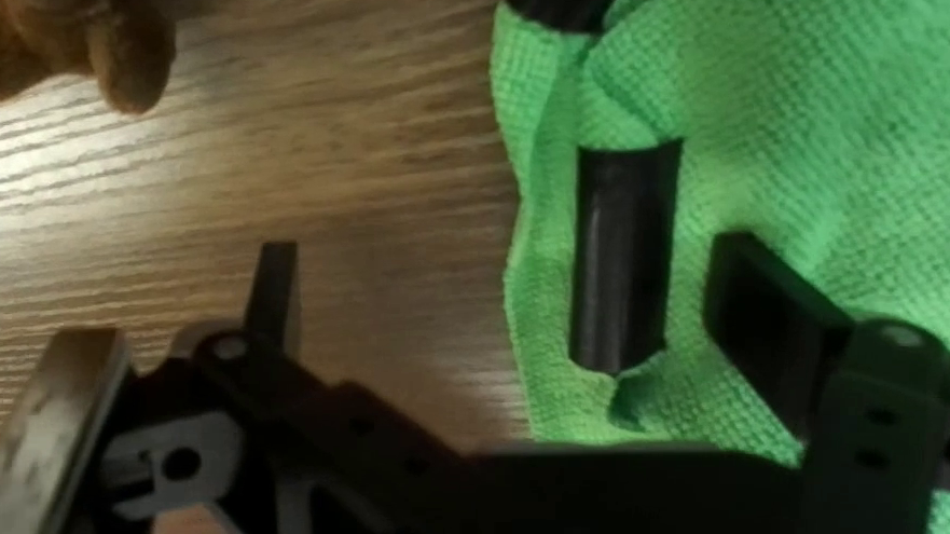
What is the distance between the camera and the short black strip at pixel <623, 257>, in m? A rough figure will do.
0.15
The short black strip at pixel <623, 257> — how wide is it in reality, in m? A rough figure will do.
0.02
